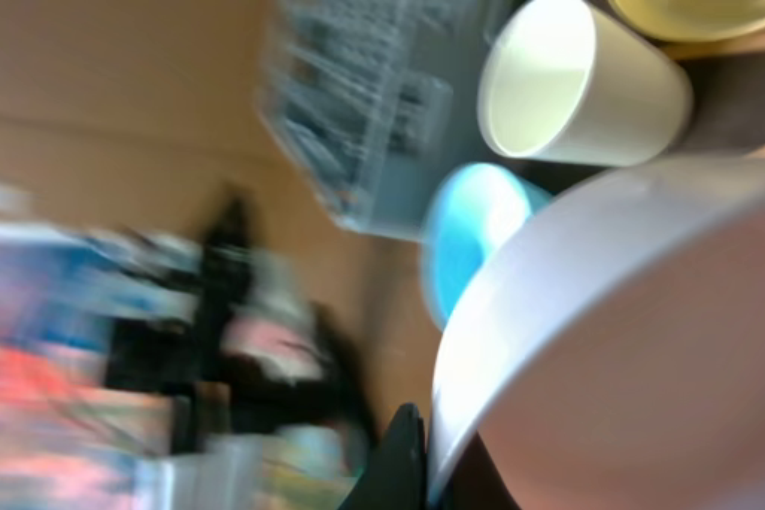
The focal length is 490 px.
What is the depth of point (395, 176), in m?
0.375
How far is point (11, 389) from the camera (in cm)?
96.6
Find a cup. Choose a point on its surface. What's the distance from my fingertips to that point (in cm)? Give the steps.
Where the fingertips would meet: pixel (424, 444), depth: about 9.5 cm
Cup: pixel (583, 91), depth: about 20.0 cm
Forward = object depth - fingertip depth = 20.0 - 9.5 = 10.5 cm
Right of the fingertips: about 6.6 cm
Down from the fingertips: about -10.7 cm
Total distance = sqrt(forward^2 + right^2 + down^2) = sqrt(10.5^2 + 6.6^2 + (-10.7)^2) = 16.4 cm
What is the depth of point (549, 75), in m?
0.253
